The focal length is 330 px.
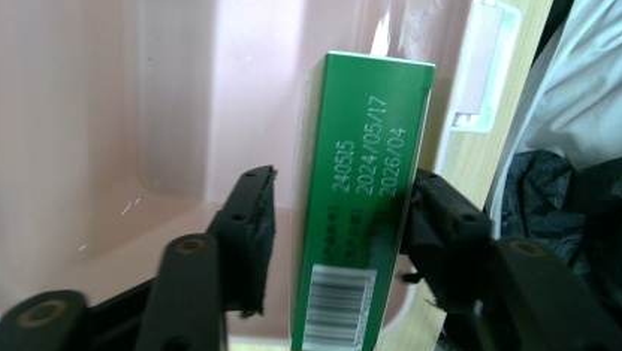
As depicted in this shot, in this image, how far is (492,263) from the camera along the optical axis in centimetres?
6.7

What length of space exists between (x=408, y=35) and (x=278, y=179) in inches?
5.24

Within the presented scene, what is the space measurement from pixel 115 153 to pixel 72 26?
0.077 meters

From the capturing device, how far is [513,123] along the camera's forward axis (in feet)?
0.939

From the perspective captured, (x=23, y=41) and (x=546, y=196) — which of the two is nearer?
(x=23, y=41)

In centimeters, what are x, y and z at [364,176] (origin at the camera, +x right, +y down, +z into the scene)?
(1.5, 0.0, 8.9)

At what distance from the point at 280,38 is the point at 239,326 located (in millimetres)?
171

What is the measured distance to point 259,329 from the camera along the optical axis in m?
0.126

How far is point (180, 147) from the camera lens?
224mm

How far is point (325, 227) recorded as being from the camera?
0.085m

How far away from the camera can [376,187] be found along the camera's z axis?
3.26 inches

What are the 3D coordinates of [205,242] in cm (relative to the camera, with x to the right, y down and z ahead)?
(-2.3, 1.5, 7.1)

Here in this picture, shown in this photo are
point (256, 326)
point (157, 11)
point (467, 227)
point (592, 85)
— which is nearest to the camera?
point (467, 227)

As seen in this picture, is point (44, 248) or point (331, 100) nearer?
point (331, 100)

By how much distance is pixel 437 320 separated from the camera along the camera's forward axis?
281 millimetres

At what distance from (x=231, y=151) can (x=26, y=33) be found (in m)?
0.120

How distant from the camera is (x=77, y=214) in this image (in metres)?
0.168

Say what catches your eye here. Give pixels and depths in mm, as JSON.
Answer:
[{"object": "pink box", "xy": [105, 109], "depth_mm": 198}]
